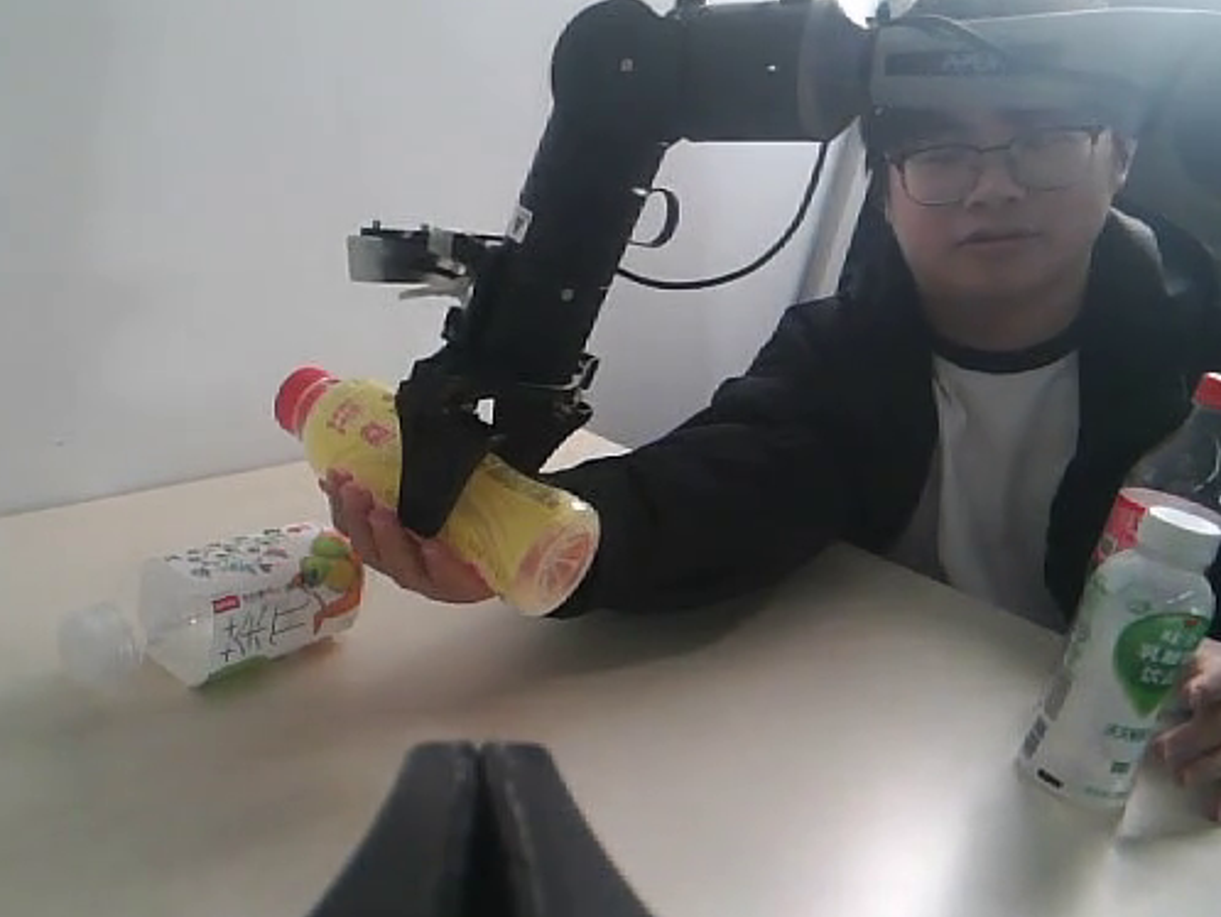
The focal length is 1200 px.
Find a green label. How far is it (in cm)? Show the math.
Position in the image: (1153, 650)
Edges: (1128, 691), (1175, 614)
Size in pixels = √((1175 - 1128)² + (691 - 614)²) = 90 px
True size ≈ 4.9 cm
Depth = focal length · true size / size in pixels = 1200 · 4.9 / 90 = 65.3 cm
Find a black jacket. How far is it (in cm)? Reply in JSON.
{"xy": [805, 457], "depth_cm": 89.6}
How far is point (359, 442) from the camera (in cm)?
60.8
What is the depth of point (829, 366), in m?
0.961
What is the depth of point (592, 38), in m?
0.488
